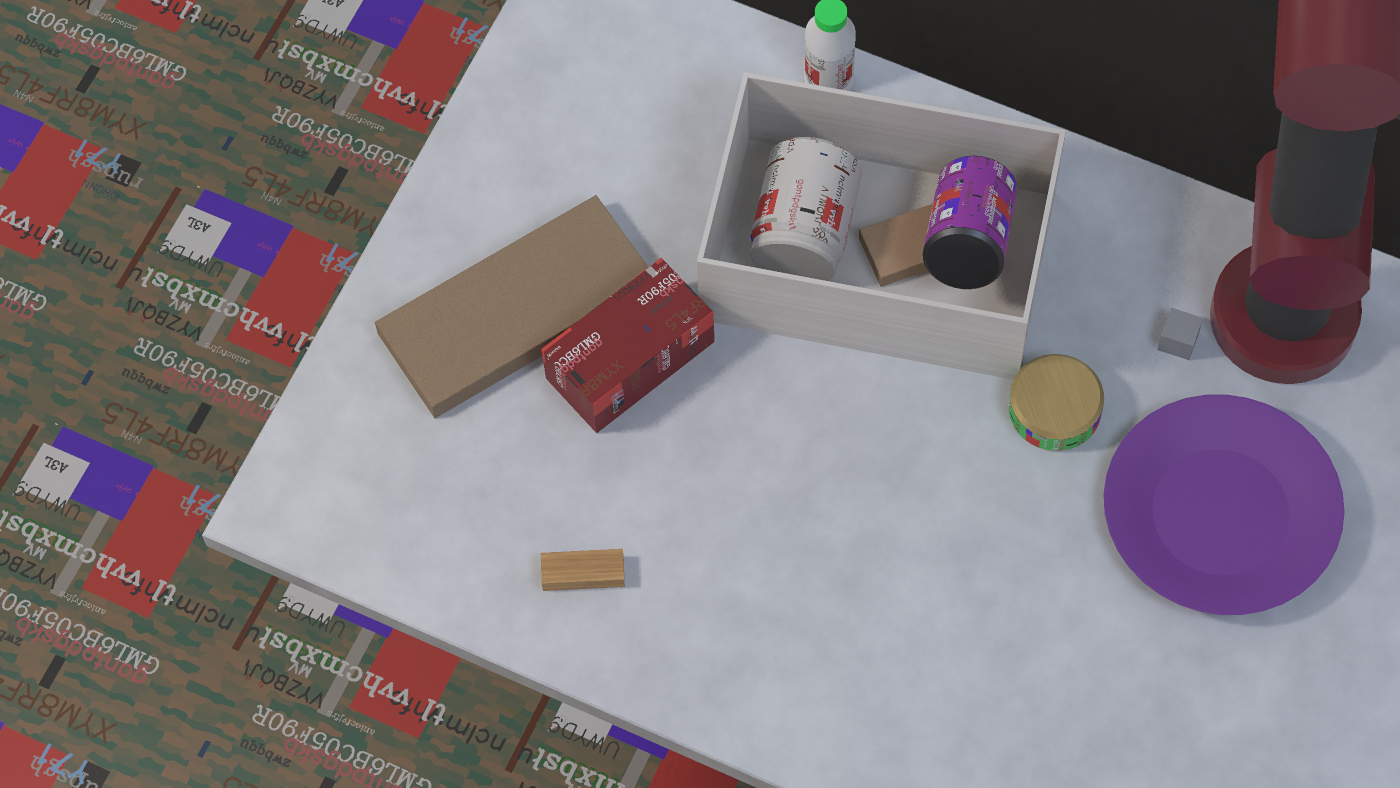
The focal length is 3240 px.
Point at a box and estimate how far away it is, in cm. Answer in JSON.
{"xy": [509, 306], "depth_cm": 299.2}
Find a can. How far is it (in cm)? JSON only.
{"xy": [970, 222], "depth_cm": 290.6}
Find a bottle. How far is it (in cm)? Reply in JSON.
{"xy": [830, 47], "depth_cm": 302.4}
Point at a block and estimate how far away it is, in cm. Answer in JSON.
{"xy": [1180, 333], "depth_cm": 296.1}
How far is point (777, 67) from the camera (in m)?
3.123
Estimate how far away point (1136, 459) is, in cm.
292.6
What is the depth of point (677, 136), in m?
3.094
